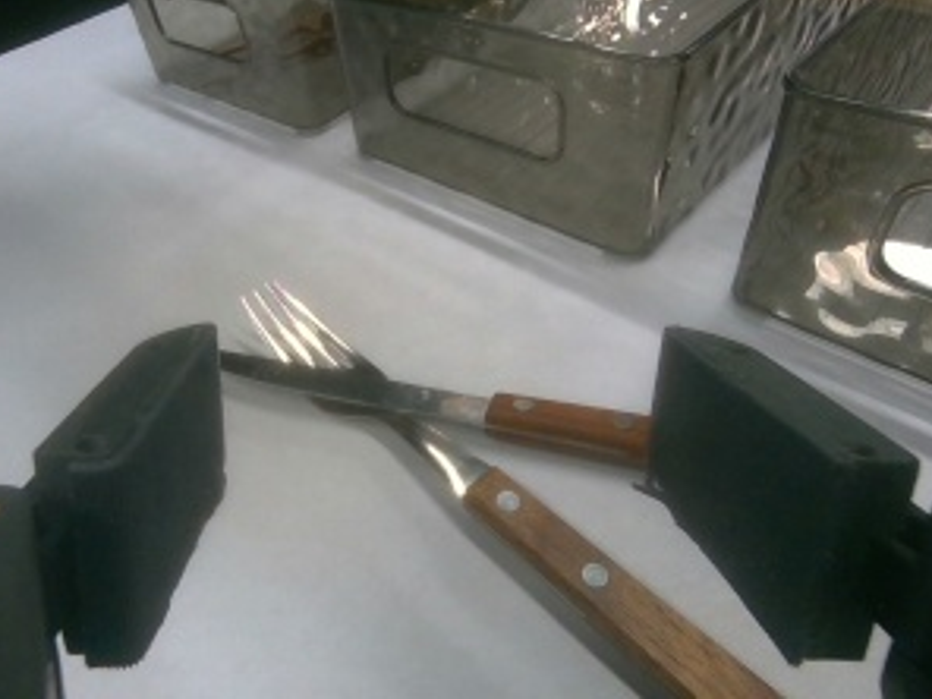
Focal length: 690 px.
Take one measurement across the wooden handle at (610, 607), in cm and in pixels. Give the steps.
True size ~ 1.3 cm
Edge pixels: (596, 625), (632, 581)
Size in pixels = sqrt((632 - 596)**2 + (625 - 581)**2) = 57 px
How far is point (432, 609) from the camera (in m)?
0.17
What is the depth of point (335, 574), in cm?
18.0
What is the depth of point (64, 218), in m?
0.33
